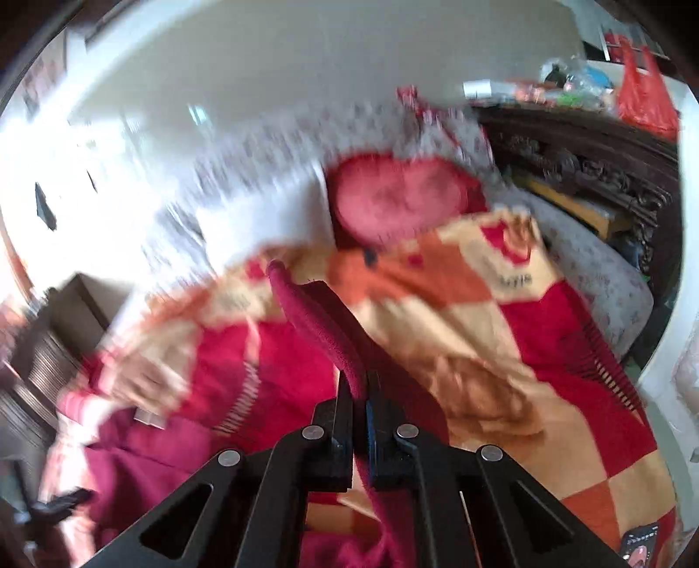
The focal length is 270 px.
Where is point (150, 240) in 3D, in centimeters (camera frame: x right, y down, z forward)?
(-74.1, -25.7, 77.1)

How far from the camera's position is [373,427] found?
81mm

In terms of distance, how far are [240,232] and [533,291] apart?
0.683 m

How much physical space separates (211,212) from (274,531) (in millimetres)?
864

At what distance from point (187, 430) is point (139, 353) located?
267 mm

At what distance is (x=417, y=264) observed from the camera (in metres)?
0.424

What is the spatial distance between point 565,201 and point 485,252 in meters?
0.572

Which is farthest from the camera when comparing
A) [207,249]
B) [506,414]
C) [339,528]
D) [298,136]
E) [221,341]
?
[207,249]

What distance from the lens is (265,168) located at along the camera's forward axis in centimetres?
70.6

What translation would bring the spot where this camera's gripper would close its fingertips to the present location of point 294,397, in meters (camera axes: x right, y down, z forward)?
(-0.071, 0.071, 0.185)

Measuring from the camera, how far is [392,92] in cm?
78.4

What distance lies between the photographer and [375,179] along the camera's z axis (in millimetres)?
675

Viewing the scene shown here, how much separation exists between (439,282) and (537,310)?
0.507 feet

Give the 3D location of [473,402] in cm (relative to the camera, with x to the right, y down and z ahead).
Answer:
(13.6, 10.3, 26.5)

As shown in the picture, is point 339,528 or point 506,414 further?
point 506,414

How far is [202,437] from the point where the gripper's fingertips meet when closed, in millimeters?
217

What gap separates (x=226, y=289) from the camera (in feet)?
1.560

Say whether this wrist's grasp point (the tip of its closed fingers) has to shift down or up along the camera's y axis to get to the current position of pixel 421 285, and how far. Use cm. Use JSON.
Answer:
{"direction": "up", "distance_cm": 7.1}

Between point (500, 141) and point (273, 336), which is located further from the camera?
point (500, 141)

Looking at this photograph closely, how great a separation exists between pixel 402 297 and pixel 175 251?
0.818 meters

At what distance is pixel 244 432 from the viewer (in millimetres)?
281

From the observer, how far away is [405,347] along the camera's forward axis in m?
0.326

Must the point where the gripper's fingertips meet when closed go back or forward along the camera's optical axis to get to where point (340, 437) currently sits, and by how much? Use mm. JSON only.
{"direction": "back", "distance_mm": 52}

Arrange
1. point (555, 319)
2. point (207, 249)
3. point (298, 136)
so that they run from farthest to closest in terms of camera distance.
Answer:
point (207, 249) → point (298, 136) → point (555, 319)

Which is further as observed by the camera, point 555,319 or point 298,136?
point 298,136

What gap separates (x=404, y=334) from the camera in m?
0.339

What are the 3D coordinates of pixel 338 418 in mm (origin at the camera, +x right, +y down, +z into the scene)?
(-4, 37, 86)
